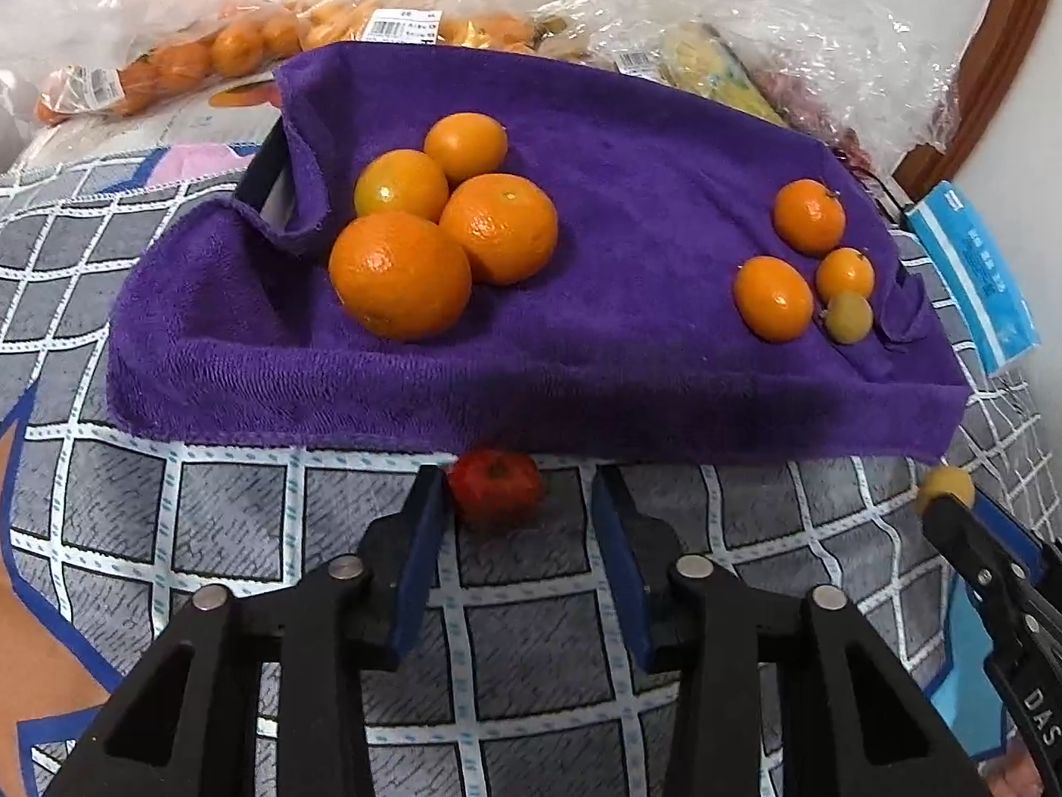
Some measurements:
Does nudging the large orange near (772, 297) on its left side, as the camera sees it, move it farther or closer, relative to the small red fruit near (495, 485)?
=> Farther.
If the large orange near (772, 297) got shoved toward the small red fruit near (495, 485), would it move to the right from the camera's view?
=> No.
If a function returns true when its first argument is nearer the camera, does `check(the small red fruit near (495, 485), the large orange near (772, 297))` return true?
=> Yes.
